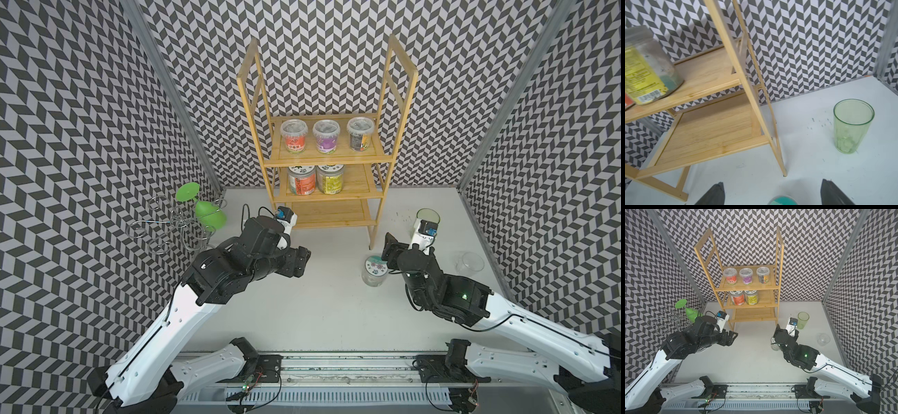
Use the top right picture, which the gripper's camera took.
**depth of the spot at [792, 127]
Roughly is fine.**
Its depth is about 49 cm.

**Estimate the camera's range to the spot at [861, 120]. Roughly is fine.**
32 cm, roughly.

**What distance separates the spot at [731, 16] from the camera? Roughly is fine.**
48 cm or so.

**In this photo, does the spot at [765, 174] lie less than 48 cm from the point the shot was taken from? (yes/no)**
Yes

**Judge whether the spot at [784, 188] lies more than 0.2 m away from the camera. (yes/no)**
Yes

